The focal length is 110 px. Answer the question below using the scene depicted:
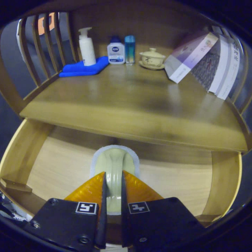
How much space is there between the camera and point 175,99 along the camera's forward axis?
0.204m

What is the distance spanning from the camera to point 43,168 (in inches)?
8.17

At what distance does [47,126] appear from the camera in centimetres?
27.0

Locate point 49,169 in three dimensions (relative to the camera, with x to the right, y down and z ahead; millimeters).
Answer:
(-185, 123, 210)

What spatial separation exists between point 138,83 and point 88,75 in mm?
150

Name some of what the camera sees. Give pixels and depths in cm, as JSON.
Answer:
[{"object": "countertop", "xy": [131, 102], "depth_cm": 19.5}, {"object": "saucer", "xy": [152, 67], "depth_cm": 30.0}, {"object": "blue bottle", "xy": [130, 49], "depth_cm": 28.6}, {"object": "small white bottle", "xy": [115, 51], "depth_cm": 29.6}, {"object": "white pump bottle", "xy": [86, 47], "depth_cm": 25.4}, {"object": "folded blue cloth", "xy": [84, 69], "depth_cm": 27.6}]

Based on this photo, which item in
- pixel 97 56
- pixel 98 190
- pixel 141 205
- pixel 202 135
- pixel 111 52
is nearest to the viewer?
pixel 141 205

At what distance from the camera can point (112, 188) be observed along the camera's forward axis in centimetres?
10.7

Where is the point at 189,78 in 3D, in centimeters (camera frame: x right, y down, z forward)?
(21.4, -17.7, 29.1)

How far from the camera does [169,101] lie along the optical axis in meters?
0.200

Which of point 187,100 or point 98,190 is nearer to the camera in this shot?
point 98,190

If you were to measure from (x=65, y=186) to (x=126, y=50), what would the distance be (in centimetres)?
48.0

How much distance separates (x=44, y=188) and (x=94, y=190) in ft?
0.695

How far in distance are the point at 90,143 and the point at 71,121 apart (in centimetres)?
12.1

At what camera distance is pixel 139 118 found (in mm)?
168

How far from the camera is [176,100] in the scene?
20.2cm

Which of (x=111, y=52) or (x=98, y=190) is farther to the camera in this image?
(x=111, y=52)

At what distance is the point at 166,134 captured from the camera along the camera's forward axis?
0.489 ft
